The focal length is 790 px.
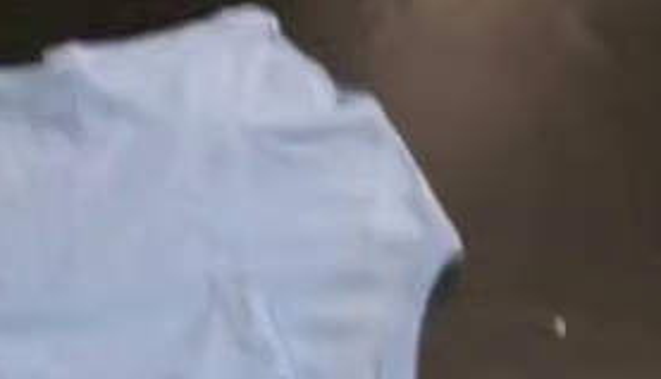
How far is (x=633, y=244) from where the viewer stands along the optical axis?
41.1cm

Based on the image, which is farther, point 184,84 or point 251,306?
point 184,84

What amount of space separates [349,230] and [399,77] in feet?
0.539

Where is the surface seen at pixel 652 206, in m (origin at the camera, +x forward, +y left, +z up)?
(0.436, -0.171, -0.010)

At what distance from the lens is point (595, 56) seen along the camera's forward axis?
557 mm

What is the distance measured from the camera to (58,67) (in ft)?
1.617

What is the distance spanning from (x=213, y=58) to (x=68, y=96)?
0.097 m

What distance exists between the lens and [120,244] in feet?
1.269

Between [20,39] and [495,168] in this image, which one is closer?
[495,168]

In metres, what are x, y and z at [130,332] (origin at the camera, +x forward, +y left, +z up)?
(0.342, 0.090, -0.064)

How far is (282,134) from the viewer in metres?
0.457

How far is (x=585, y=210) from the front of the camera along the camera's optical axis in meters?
0.430

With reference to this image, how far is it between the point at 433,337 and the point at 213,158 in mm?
163

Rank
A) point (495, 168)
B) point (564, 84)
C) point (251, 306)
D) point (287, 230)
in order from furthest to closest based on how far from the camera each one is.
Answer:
point (564, 84)
point (495, 168)
point (287, 230)
point (251, 306)

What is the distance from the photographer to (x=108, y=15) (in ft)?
1.921

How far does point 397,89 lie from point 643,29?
0.201 metres

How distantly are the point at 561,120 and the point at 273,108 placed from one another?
0.177 meters

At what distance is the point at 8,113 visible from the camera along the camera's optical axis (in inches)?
18.54

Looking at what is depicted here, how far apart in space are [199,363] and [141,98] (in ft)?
0.683

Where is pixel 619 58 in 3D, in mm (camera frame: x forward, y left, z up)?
(555, -194, 88)

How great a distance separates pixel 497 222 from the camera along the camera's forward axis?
420 mm

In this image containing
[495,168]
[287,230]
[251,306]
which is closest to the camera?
[251,306]

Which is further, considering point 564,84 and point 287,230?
point 564,84
